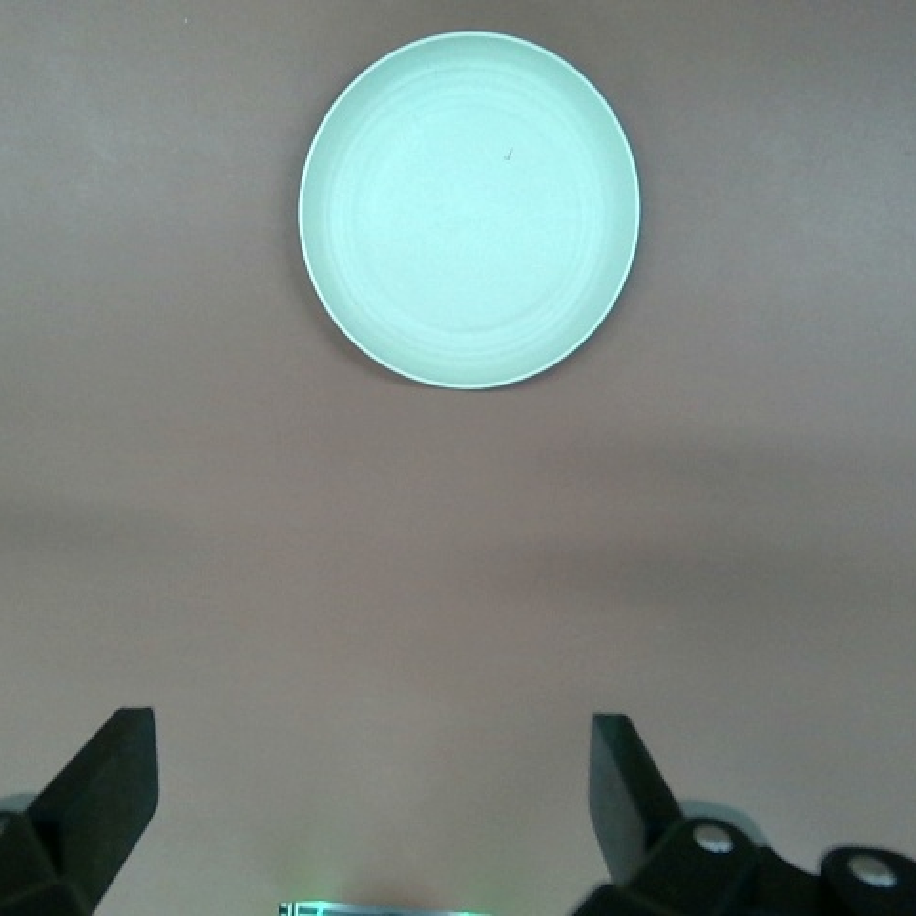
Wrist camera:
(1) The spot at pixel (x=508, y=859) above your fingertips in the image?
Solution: No.
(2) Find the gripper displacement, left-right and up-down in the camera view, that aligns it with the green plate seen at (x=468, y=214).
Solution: Right: 4cm, up: 19cm.
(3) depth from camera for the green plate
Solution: 50cm.
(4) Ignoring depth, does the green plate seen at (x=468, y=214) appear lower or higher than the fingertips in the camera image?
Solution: Higher.
